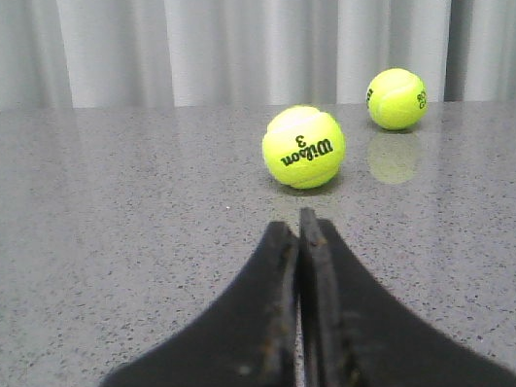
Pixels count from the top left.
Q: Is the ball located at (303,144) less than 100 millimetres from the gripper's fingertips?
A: no
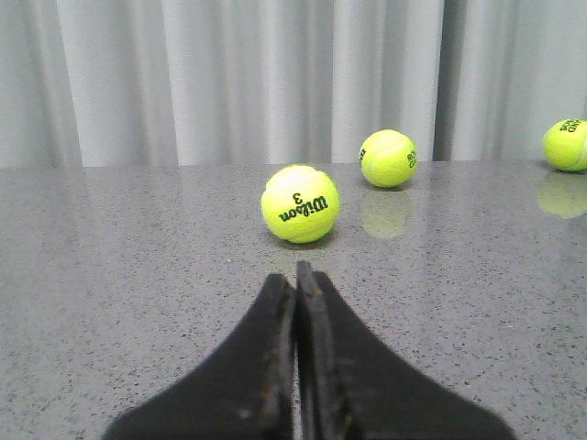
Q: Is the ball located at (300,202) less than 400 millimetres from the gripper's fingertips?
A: yes
